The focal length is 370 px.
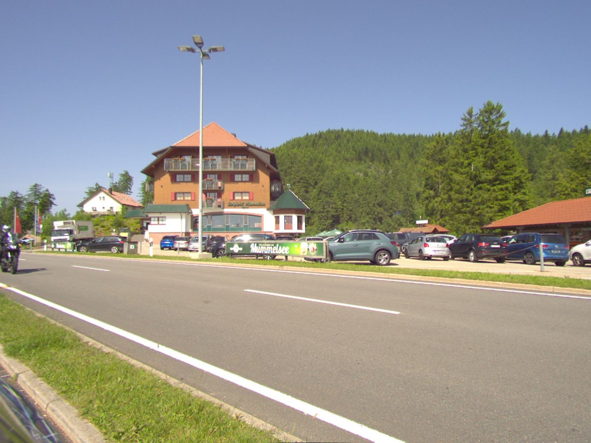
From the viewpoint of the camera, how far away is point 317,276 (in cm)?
1115

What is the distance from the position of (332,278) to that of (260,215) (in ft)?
160

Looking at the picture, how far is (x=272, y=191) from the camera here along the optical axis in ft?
197

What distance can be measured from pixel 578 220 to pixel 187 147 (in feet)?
167

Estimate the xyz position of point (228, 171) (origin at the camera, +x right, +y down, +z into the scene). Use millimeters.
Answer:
(-10530, -7614, 58626)

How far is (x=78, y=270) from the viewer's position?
50.2 feet

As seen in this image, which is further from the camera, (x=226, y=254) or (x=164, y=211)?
(x=164, y=211)

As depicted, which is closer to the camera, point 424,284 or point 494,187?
point 424,284

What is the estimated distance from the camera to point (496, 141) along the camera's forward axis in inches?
1984

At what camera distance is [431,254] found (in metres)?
20.6

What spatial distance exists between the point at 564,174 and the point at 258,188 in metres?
56.4

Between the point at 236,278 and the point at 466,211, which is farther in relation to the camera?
the point at 466,211

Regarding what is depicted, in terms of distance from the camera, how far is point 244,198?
5966 cm

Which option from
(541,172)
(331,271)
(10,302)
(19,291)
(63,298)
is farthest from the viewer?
(541,172)

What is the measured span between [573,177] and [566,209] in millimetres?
19994

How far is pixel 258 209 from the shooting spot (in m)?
59.0

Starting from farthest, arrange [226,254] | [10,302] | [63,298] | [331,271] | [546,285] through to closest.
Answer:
[226,254] > [331,271] > [63,298] > [546,285] > [10,302]

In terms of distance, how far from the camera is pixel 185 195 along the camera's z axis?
5981 centimetres

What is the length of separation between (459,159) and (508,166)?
686 centimetres

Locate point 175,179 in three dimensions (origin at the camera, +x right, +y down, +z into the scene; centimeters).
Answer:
(-1909, -645, 5955)

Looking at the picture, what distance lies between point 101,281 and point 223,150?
50103 mm

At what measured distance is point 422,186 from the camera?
64188 millimetres

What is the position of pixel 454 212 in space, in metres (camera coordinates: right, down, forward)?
(23.88, -1.27, 54.40)
